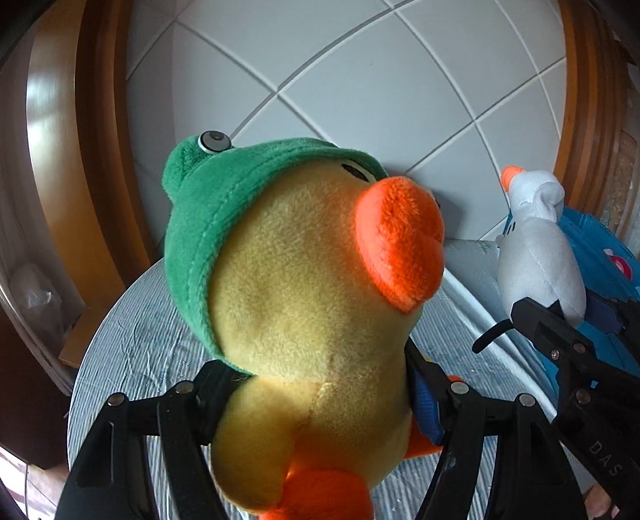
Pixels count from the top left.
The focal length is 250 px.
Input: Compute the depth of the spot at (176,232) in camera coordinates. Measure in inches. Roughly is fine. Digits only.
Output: 3
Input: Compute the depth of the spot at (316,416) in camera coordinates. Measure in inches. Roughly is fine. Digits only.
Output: 3
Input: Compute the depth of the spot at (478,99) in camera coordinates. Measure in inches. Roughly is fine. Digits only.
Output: 22
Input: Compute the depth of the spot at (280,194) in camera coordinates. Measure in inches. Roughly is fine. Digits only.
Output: 3
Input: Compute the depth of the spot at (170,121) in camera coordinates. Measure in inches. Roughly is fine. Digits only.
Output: 21
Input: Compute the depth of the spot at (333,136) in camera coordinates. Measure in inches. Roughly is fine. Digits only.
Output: 25
